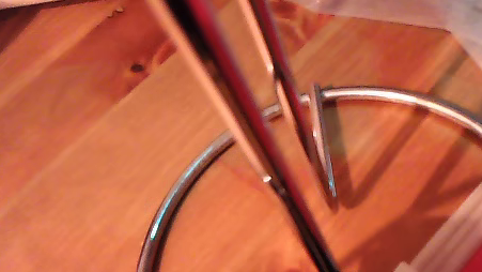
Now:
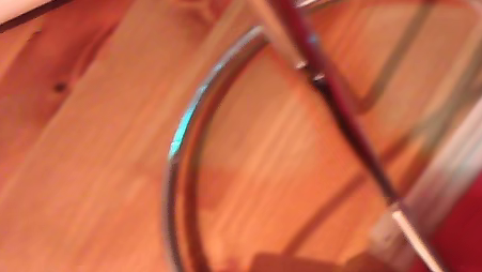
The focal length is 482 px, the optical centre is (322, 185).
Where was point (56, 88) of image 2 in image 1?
[133, 68]
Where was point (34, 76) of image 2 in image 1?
[111, 52]
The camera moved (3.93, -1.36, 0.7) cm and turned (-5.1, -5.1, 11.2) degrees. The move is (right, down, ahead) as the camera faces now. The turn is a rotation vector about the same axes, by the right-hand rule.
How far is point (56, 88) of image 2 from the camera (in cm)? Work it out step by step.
Same point in image 1: (133, 68)
Lens distortion: small
Without the rotation = (133, 68) rotated by (5.1, 5.1, -11.2) degrees = (154, 61)
Disparity in x = 154 - 56 = 98 px
Pixels from centre = 154 - 322 = -168 px
Depth = (focal length * move right - pixels from centre * move ahead) / disparity = (482 * 3.93 - (-168) * 0.7) / 98 = (1894.26 - (-117.6)) / 98 = 2011.86 / 98 = 20.5 cm
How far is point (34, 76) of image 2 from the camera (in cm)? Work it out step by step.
Same point in image 1: (111, 52)
Lens distortion: small
Without the rotation = (111, 52) rotated by (5.1, 5.1, -11.2) degrees = (130, 50)
Disparity in x = 130 - 34 = 96 px
Pixels from centre = 130 - 322 = -192 px
Depth = (focal length * move right - pixels from centre * move ahead) / disparity = (482 * 3.93 - (-192) * 0.7) / 96 = (1894.26 - (-134.4)) / 96 = 2028.66 / 96 = 21.1 cm
